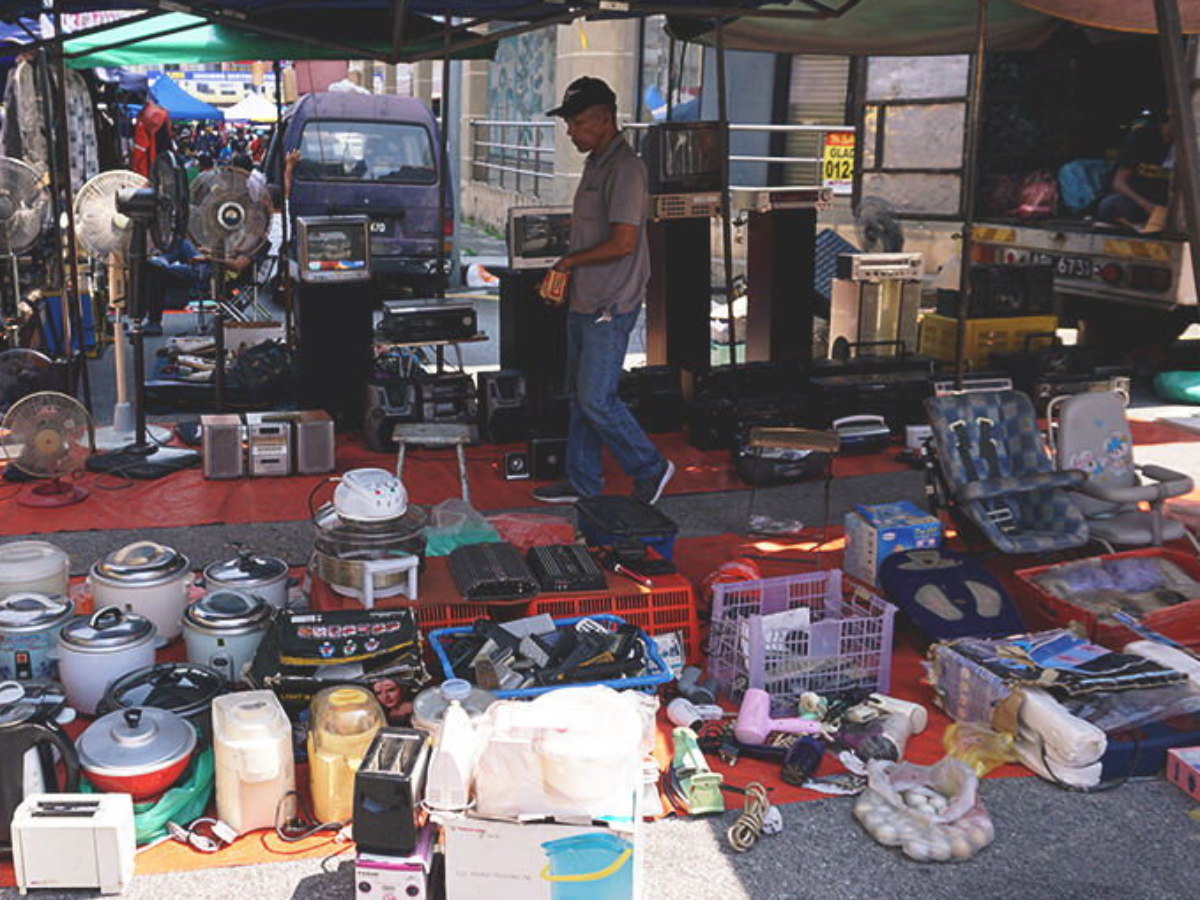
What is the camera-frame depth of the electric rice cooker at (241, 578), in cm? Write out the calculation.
Edges: (205, 567), (286, 584)
Actual size parallel to the image plane: about 33.2 cm
Size in the image = sqrt((286 - 205)^2 + (584 - 567)^2) = 83 px
Focal length: about 1150 px
Depth = focal length * actual size / size in the image = 1150 * 33.2 / 83 = 460.0 cm
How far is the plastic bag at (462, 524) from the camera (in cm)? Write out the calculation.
Edges: (425, 534), (499, 534)
Actual size parallel to the image plane: about 35.2 cm
Size in the image = 499 - 425 = 74 px
Depth = focal length * actual size / size in the image = 1150 * 35.2 / 74 = 547.0 cm
